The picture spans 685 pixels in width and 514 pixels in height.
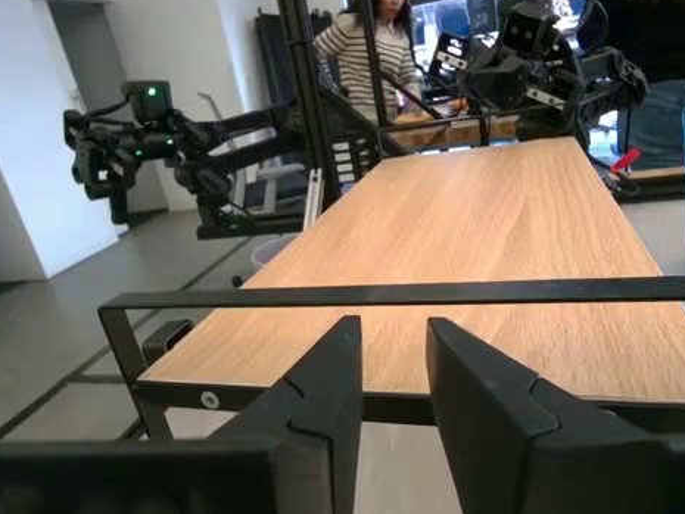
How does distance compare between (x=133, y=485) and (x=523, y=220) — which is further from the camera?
(x=523, y=220)

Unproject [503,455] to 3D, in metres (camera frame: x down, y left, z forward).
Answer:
(0.027, -0.022, 0.064)

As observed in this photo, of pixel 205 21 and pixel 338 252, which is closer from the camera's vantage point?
pixel 338 252

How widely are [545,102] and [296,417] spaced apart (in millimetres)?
568

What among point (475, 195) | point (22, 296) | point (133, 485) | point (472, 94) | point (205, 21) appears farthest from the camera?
point (205, 21)

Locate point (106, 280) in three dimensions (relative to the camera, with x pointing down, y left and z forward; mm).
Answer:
(170, 1690, 3491)

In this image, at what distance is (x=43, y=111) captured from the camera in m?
3.88

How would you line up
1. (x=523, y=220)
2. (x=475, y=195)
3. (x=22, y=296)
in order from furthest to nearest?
1. (x=22, y=296)
2. (x=475, y=195)
3. (x=523, y=220)

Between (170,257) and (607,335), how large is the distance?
12.624 feet

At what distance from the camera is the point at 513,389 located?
7.0 centimetres

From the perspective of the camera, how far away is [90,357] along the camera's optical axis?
238.4 centimetres

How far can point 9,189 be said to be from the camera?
3577 mm

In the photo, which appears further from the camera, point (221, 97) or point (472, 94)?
point (221, 97)

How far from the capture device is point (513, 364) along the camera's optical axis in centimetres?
7.8

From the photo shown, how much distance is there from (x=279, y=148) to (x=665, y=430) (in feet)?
2.71

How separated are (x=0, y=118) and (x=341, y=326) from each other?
4.37 m

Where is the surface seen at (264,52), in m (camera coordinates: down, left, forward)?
(-2.058, 0.778, 4.826)

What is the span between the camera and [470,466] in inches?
3.03

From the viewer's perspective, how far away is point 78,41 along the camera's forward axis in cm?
435.4

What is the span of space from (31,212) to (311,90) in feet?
12.38

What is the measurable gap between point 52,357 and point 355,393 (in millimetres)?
2853

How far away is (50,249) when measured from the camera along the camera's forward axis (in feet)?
12.59

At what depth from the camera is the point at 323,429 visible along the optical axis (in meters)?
0.06
